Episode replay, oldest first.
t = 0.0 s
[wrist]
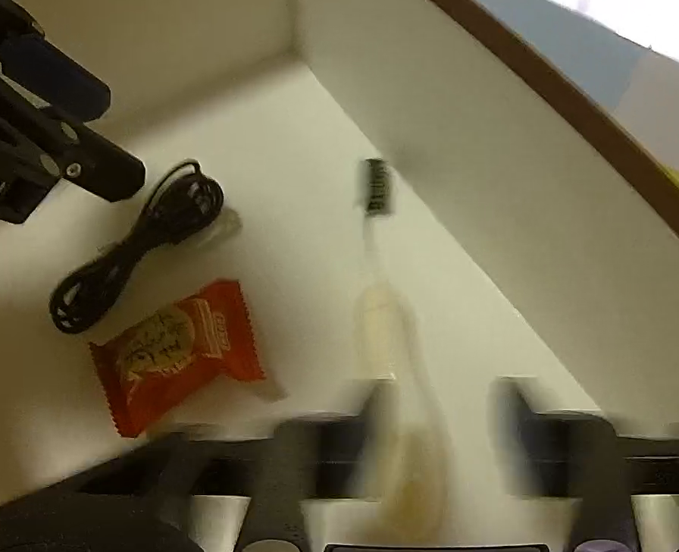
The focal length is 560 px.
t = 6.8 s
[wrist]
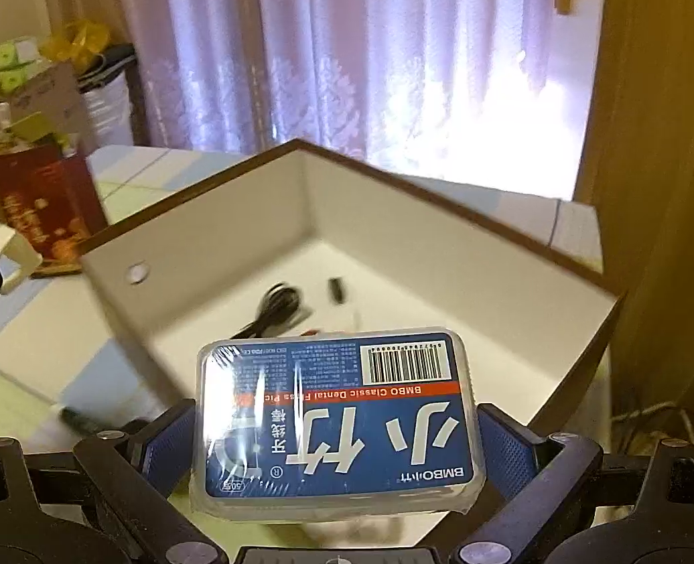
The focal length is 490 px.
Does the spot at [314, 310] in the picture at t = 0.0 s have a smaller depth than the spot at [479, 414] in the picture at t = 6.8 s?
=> No.
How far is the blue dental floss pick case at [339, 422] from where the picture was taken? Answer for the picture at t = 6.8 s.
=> 120 millimeters.
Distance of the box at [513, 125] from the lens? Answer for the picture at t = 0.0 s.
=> 180 millimeters.
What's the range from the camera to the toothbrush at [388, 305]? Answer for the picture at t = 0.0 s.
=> 245 millimeters.
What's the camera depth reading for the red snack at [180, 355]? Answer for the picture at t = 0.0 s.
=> 208 millimeters.
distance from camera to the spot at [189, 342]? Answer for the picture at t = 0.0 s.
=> 210 millimeters.
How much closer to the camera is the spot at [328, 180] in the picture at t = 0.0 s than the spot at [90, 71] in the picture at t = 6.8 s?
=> 1110 millimeters.
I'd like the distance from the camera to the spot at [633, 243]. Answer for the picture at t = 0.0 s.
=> 156 millimeters.
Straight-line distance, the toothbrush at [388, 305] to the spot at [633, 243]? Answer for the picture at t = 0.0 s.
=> 114 millimeters.
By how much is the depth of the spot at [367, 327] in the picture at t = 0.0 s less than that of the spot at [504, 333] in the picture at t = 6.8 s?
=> 168 millimeters.
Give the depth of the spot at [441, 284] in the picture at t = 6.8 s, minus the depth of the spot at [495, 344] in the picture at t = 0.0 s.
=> 203 millimeters.
